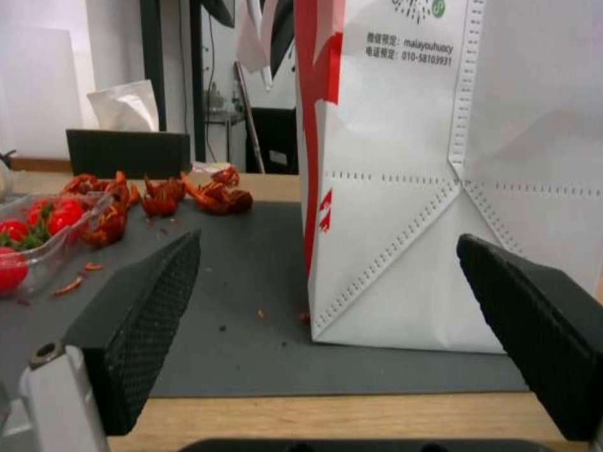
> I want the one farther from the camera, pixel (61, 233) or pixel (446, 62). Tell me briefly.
pixel (61, 233)
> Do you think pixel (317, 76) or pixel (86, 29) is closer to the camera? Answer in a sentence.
Pretty sure it's pixel (317, 76).
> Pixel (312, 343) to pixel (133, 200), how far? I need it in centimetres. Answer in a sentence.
They're about 38.5 cm apart.
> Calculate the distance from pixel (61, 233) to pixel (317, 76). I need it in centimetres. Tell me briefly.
About 27.2 cm.
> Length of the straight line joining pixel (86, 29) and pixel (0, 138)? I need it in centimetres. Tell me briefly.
approx 26.7 cm
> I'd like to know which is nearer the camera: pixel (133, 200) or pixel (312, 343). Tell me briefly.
Going with pixel (312, 343).
